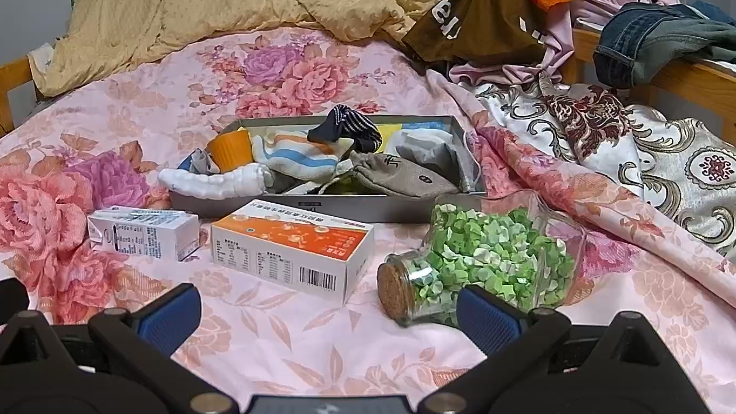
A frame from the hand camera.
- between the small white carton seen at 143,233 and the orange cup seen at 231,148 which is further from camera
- The orange cup.
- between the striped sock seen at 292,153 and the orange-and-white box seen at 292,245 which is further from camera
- The striped sock.
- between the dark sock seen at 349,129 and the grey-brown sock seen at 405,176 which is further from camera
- The dark sock.
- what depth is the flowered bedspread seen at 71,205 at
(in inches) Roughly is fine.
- Around 15in.
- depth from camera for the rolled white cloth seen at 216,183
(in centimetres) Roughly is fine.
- Around 40cm.
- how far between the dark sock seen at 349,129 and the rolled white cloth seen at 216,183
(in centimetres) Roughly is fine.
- Around 17cm.
